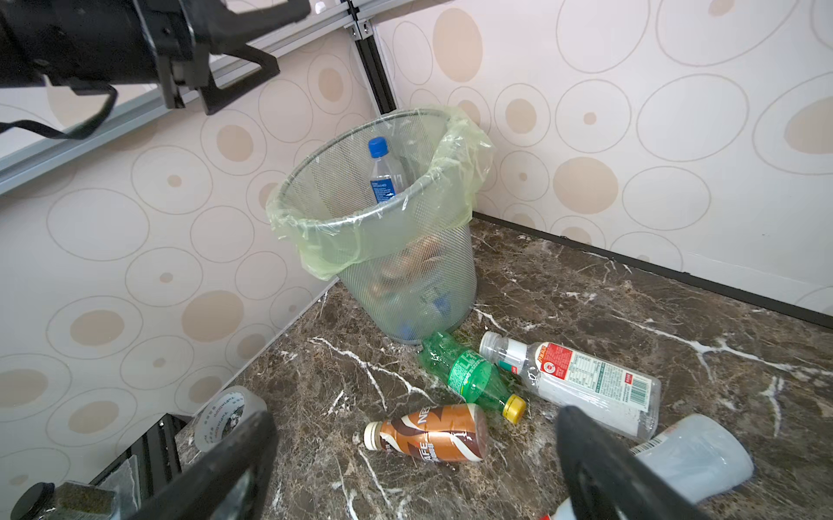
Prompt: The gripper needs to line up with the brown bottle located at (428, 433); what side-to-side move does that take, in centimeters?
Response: right: 1.6cm

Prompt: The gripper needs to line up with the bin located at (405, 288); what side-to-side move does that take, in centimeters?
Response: left: 1.6cm

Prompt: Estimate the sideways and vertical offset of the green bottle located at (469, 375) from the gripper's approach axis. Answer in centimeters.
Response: right: 7.0cm and down: 21.3cm

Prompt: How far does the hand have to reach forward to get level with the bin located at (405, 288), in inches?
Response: 12.0in

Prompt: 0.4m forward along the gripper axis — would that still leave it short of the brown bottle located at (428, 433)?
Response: no

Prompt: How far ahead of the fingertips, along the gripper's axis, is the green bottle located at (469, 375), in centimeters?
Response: 21.7cm

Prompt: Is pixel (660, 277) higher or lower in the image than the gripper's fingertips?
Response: higher

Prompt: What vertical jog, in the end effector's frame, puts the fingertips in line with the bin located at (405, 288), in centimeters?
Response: down: 14.2cm

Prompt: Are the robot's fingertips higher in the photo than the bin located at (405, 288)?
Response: no

